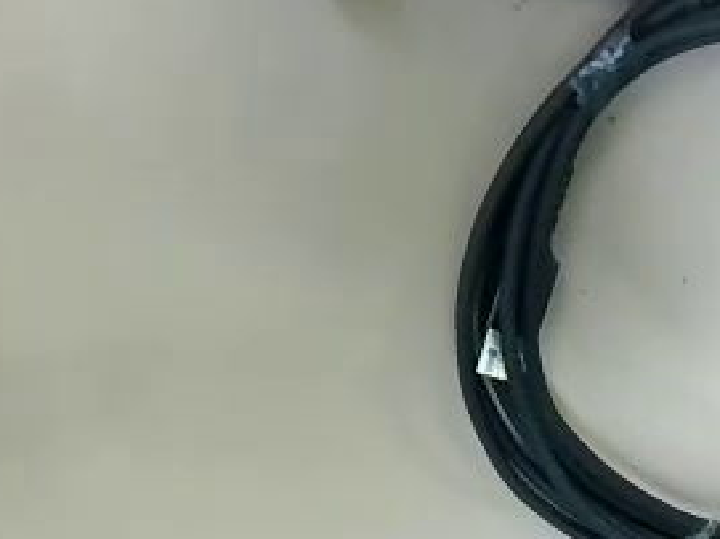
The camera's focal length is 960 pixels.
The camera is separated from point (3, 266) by 10.4 inches.
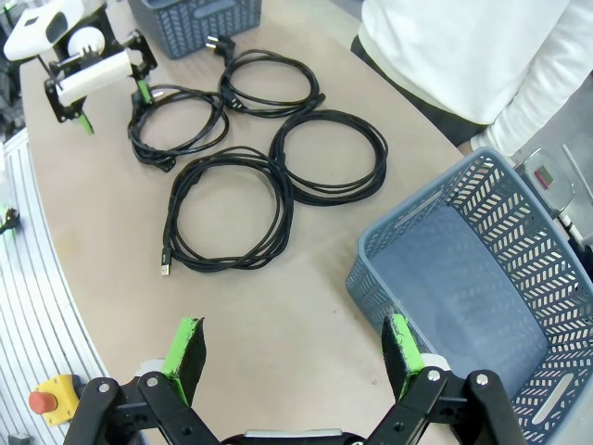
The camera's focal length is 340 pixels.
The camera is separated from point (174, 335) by 14.4 inches.
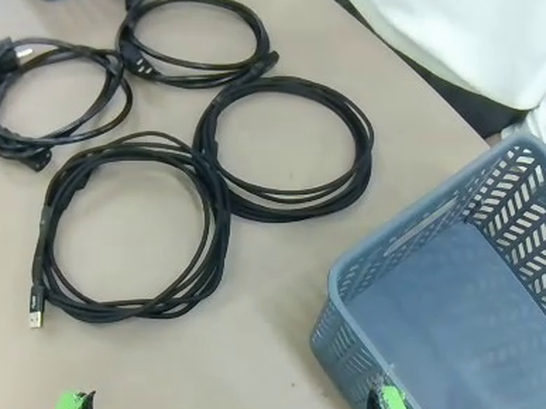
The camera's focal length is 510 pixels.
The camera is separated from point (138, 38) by 20.9 inches.
